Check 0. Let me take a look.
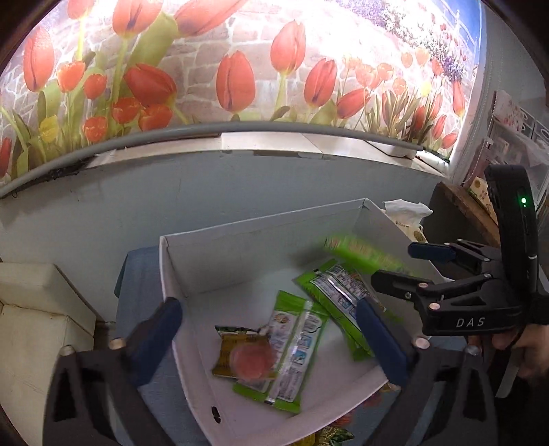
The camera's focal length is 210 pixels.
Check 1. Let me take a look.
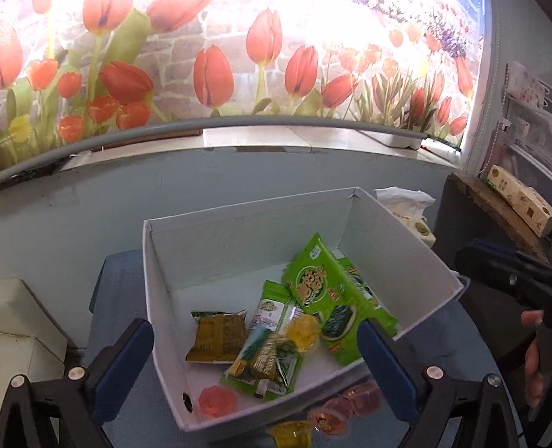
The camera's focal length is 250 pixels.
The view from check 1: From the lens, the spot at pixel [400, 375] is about 6 cm away.
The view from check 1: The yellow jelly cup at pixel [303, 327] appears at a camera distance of 25 cm.
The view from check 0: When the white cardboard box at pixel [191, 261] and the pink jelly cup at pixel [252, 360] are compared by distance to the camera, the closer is the pink jelly cup.
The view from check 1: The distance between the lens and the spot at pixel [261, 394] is 20 cm.
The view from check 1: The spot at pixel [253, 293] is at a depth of 31 cm.
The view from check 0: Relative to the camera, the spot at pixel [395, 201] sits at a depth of 28 cm.
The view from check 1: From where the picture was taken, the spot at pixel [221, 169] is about 42 cm away.
